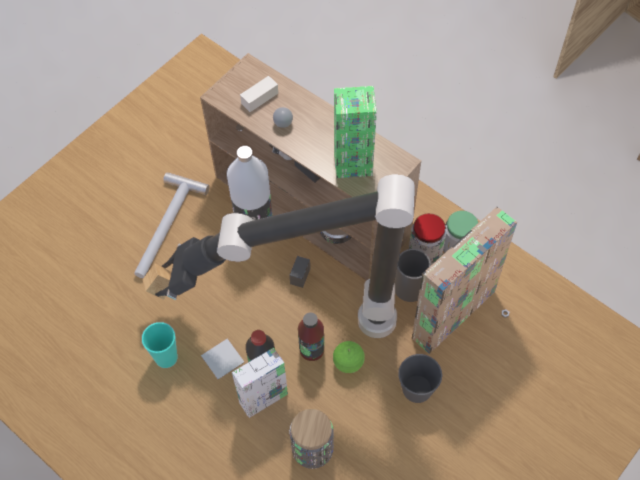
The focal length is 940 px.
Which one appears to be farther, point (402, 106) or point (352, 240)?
point (402, 106)

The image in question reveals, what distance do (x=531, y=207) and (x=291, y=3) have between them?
4.010ft

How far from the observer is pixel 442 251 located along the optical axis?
2.157 m

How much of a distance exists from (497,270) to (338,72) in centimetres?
156.9

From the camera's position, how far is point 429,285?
6.021ft

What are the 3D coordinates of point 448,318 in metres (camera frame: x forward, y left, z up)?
(1.982, -0.270, -0.165)

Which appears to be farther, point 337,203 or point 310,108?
point 310,108

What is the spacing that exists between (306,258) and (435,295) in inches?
15.64

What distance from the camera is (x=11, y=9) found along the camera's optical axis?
358.3 cm

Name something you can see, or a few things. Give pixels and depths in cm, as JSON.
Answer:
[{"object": "box", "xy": [462, 279], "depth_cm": 185.6}, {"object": "tile", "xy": [222, 359], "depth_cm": 206.5}]

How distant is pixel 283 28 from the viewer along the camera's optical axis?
11.536ft

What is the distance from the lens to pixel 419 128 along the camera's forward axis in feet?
10.747

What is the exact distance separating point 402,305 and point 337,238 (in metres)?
0.216

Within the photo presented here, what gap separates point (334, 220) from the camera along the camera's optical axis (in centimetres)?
171.5

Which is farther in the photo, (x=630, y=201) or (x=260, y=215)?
(x=630, y=201)

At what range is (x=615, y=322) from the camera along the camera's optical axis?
2.099 m

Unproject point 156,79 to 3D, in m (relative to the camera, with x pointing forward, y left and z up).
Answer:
(2.466, 0.427, 0.419)

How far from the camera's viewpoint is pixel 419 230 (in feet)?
6.842
